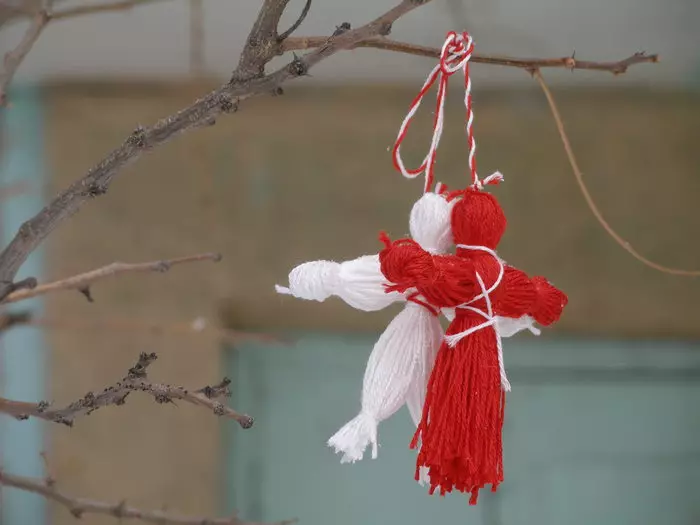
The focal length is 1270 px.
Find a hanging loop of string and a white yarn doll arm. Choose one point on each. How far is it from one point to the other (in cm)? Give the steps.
Hanging loop of string: at (440, 75), depth ≈ 40.2 cm
White yarn doll arm: at (342, 283), depth ≈ 37.4 cm
Offset across the image ≈ 7.2 cm
Depth offset = 40.2 − 37.4 = 2.8 cm
Distance = √(offset across the image² + depth offset²) = √(7.2² + 2.8²) = 7.7 cm
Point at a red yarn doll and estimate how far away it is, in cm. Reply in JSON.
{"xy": [475, 350], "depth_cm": 37.3}
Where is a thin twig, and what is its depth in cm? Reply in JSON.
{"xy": [478, 57], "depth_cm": 38.2}
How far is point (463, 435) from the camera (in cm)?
36.7
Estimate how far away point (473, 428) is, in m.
0.369
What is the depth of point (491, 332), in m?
0.378
